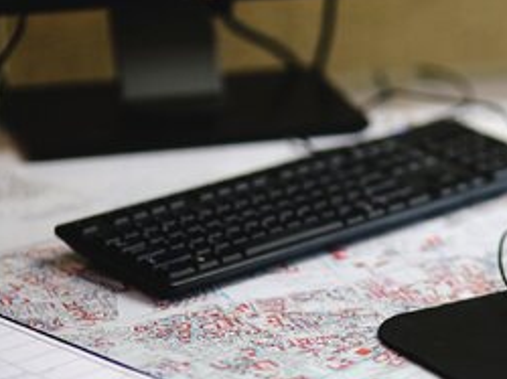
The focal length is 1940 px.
Operator: depth from camera for the black keyboard at pixel (301, 205)
Robot: 161 centimeters
Operator: Could you estimate how far the keyboard spacebar at pixel (291, 238) is from the camera?
Robot: 156 centimeters
Operator: The point at (132, 177) is less than 430 centimeters from camera, true? Reply YES or NO.
Robot: YES
Operator: I need to know if the point at (280, 193) is closer than 71 centimeters to the camera. Reply YES or NO.
Robot: NO
Operator: What's the distance to the point at (63, 264) from the camera position?
Robot: 156 centimeters
Operator: i need the depth for the point at (163, 333)
Robot: 144 centimeters
